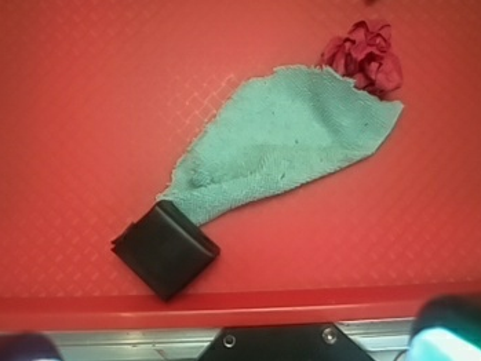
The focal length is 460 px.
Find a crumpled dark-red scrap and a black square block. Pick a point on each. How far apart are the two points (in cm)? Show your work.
Crumpled dark-red scrap: at (367, 55), depth ≈ 27.0 cm
Black square block: at (164, 250), depth ≈ 27.4 cm
Offset across the image ≈ 16.8 cm
Depth offset = 27.4 − 27.0 = 0.4 cm
Total distance = √(offset across the image² + depth offset²) = √(16.8² + 0.4²) = 16.8 cm
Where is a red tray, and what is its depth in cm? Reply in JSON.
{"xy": [243, 309], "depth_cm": 27.8}
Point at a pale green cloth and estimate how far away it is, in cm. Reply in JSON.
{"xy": [277, 145], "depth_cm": 29.3}
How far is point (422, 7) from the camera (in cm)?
30.3
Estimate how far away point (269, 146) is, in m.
0.292
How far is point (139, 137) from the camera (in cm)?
29.3
